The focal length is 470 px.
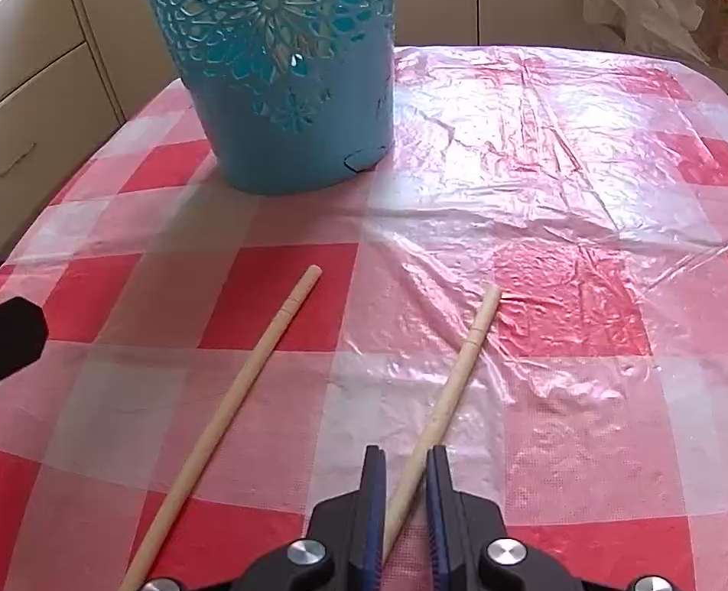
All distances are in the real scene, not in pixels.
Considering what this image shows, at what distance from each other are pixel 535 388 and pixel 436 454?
0.152ft

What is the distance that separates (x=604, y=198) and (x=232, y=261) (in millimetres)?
173

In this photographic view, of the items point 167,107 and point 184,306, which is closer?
point 184,306

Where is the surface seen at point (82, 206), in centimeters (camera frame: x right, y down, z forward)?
(-18.7, -6.4, 26.9)

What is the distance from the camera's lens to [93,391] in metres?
0.17

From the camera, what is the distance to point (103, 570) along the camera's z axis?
0.11 metres

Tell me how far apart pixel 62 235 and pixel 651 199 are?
0.33 meters

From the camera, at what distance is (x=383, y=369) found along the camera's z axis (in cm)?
15.3

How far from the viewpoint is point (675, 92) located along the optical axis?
0.902ft

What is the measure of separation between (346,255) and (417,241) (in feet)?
0.10

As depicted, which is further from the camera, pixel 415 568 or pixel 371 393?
pixel 371 393

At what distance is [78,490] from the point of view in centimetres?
13.5

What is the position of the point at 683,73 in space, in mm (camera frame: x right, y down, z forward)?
(261, -199, 299)

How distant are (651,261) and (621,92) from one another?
0.18m

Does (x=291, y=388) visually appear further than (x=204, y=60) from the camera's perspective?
No

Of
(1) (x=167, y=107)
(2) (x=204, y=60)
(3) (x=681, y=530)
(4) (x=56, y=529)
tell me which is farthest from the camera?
(1) (x=167, y=107)

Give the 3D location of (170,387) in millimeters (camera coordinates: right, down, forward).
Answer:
(-72, 32, 161)

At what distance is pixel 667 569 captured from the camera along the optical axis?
0.09 metres

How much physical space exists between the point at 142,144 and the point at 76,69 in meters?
1.23

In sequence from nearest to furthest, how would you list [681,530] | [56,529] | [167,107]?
[681,530]
[56,529]
[167,107]

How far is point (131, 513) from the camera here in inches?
5.03

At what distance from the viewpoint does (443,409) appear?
139mm

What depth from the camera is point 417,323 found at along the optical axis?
0.541 feet
